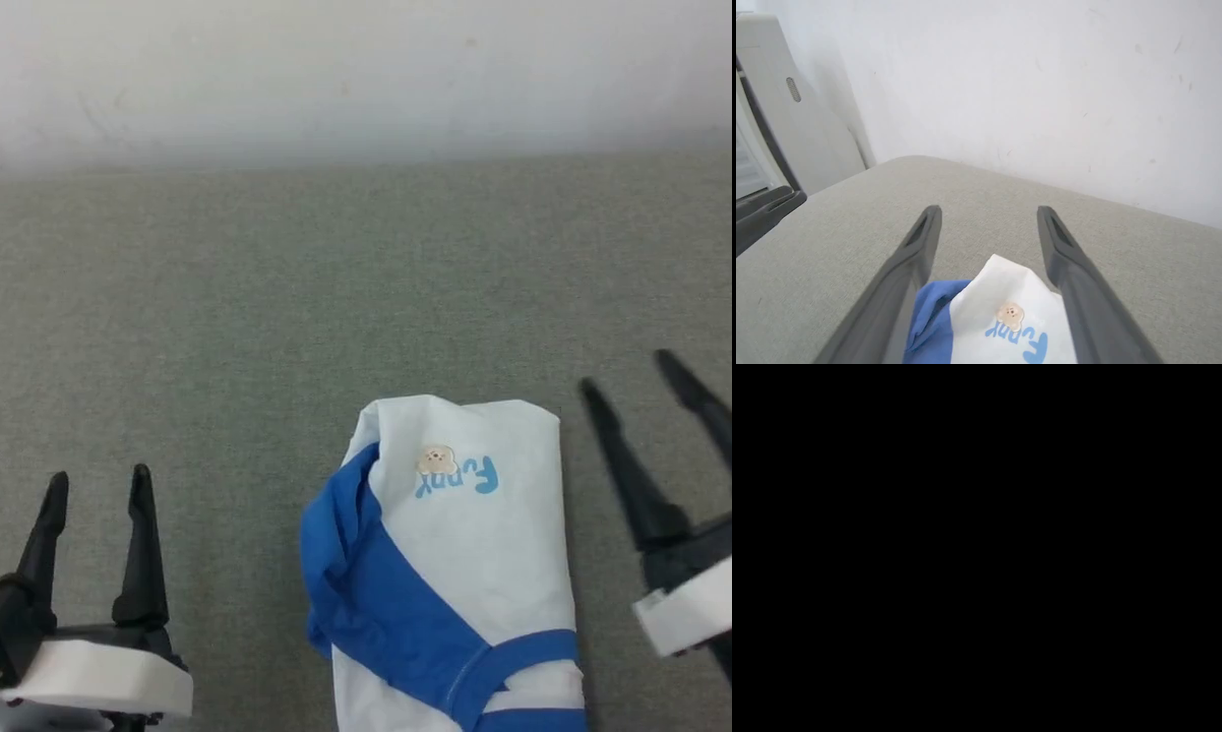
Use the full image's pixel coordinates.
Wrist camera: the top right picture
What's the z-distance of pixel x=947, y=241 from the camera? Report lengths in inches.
13.8 inches.
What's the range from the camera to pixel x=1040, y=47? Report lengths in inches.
20.8 inches.
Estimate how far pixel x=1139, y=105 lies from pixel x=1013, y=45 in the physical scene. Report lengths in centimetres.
30.4 centimetres.
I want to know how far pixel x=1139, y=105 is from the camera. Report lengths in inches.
18.4 inches.
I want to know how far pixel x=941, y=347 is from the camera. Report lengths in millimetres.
237 millimetres.
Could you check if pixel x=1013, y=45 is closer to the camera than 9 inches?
No.
